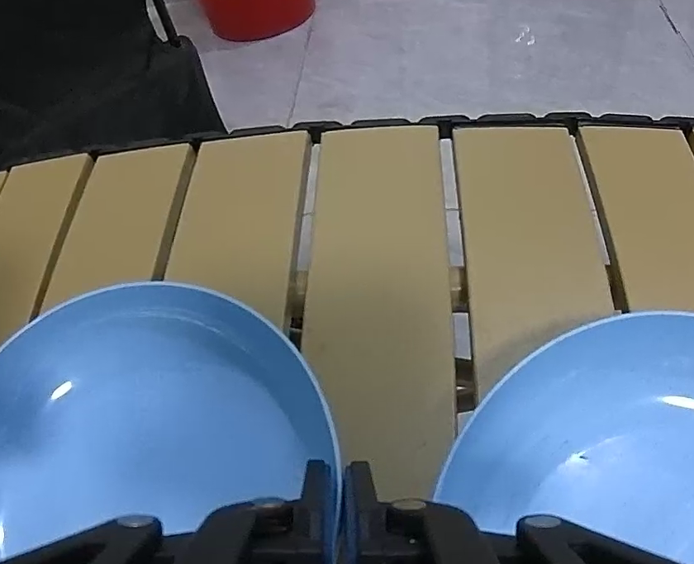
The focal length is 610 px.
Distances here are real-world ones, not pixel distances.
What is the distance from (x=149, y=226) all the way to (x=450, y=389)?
15.2 centimetres

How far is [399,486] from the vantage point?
0.183 meters

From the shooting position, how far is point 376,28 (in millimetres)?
1218

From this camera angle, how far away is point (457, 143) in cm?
26.7

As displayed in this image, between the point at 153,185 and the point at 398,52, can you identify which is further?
the point at 398,52

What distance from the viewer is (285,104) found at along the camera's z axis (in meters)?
1.111

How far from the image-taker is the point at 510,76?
1072 mm

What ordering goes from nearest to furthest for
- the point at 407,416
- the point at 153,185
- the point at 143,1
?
the point at 407,416, the point at 153,185, the point at 143,1

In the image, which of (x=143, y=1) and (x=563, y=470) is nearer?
(x=563, y=470)

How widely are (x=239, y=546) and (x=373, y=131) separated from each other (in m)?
0.226

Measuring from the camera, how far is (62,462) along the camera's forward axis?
177mm

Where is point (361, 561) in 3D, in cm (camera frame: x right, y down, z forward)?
(0.2, 4.5, 9.1)

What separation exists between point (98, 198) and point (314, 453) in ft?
0.622

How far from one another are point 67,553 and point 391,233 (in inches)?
7.35

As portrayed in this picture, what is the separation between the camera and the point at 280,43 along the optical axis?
1.239 meters

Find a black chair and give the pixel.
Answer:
(28, 8)

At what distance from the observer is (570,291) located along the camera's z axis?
8.47 inches

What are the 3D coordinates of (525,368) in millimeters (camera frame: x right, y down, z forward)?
(49, 23, 164)
